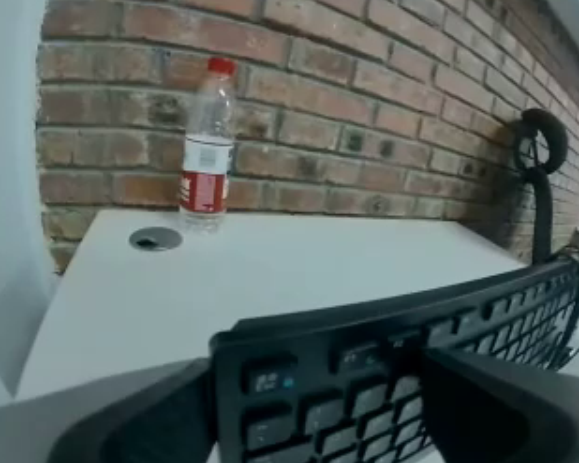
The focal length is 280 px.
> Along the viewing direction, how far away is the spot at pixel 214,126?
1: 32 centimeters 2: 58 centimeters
1
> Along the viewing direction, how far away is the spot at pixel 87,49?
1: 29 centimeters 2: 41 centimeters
1
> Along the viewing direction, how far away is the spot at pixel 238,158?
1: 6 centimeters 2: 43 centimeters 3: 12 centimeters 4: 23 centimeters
2
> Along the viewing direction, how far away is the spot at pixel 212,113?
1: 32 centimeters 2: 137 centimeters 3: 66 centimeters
1
